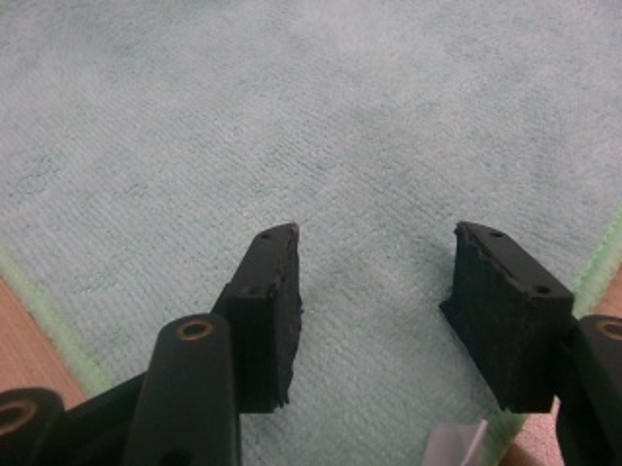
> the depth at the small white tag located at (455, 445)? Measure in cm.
8 cm
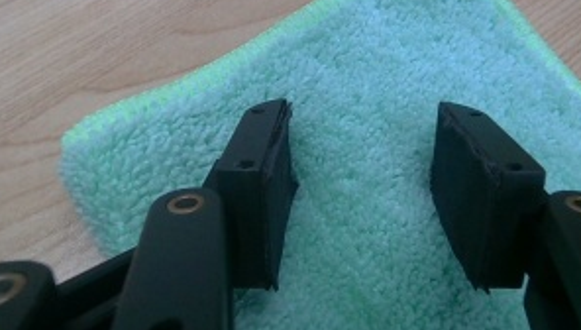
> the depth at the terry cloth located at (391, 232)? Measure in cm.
9 cm
